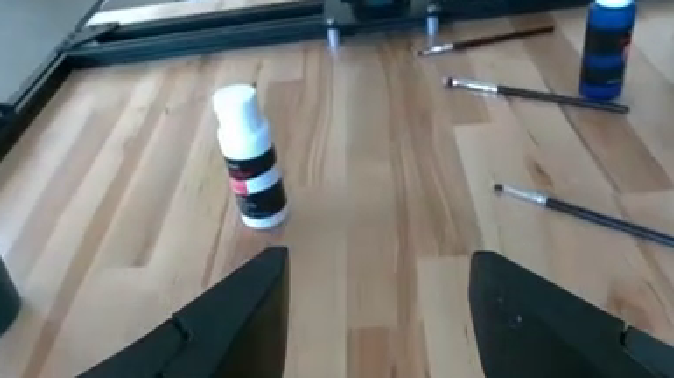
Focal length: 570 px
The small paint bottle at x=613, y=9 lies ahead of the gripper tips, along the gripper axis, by 0.34 meters.
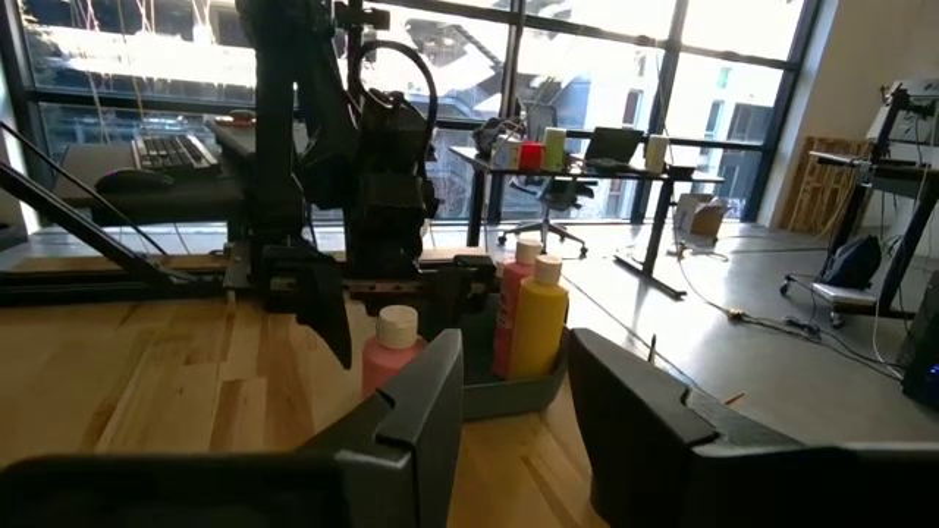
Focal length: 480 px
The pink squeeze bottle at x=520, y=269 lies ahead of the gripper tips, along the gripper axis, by 0.38 meters.
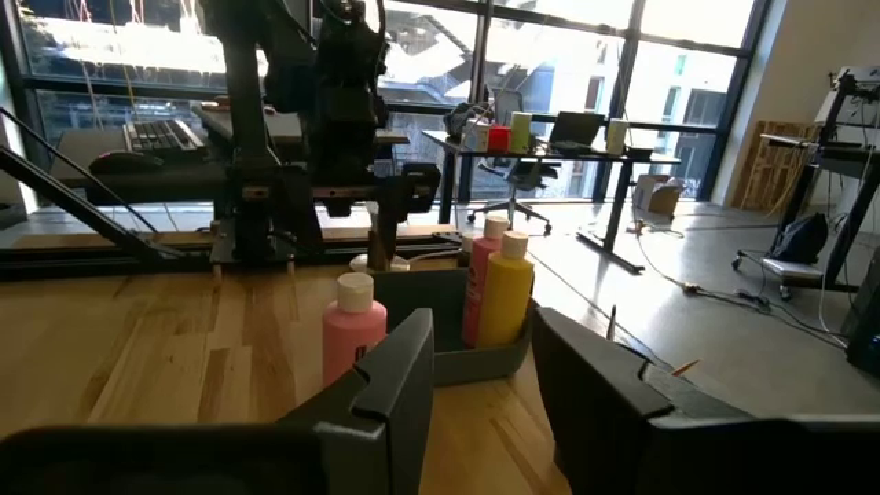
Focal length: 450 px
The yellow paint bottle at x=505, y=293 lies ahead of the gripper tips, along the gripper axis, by 0.33 meters.
